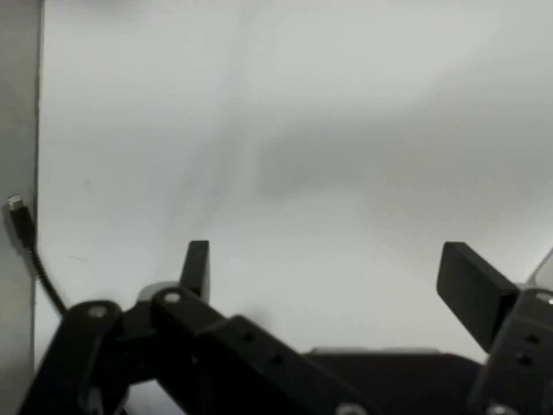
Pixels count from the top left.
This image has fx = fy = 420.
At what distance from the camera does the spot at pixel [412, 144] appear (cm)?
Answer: I'd say 26.7 cm.
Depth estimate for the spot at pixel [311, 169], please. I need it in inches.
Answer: Close to 9.8 in.
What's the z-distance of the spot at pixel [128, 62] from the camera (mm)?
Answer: Maybe 208 mm.
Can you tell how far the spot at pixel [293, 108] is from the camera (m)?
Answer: 0.240 m or so.
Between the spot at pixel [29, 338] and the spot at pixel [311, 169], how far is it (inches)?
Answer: I get 7.0 in.
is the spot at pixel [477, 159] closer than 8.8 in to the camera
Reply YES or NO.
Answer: NO
